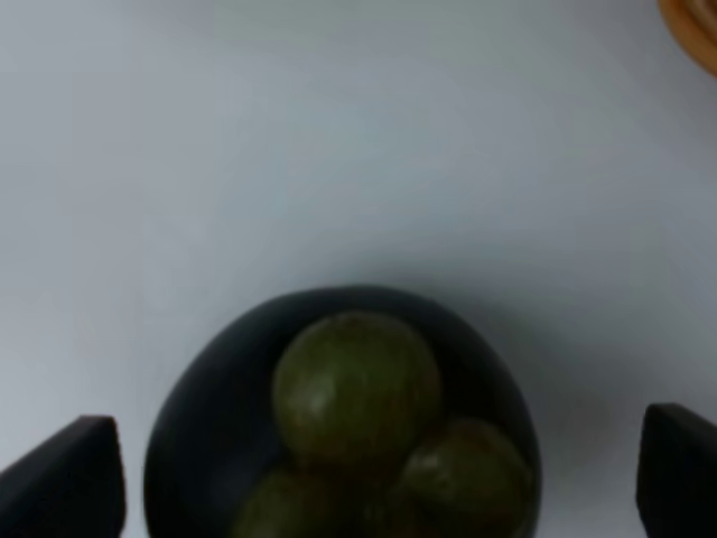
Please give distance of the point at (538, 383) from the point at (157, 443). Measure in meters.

Close to 0.084 m.

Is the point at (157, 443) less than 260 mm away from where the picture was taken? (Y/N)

Y

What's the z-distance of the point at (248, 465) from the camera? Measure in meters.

About 0.101 m.

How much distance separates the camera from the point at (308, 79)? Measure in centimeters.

The camera is 14.9 cm from the point at (308, 79).

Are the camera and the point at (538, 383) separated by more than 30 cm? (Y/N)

N

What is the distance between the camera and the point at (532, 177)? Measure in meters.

Close to 0.149 m.

